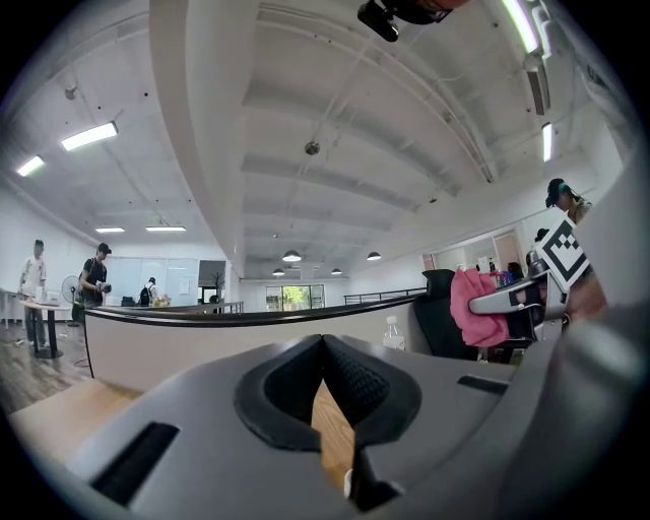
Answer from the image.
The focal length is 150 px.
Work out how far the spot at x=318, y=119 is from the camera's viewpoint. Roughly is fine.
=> I'd estimate 179 cm.
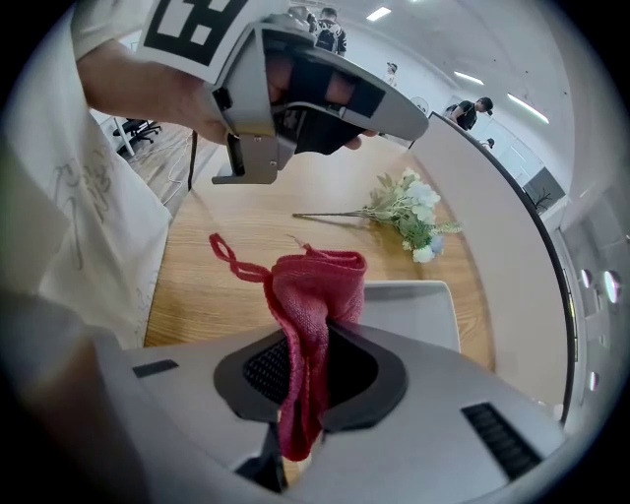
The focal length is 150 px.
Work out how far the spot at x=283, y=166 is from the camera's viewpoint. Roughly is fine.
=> I'd estimate 12 cm.
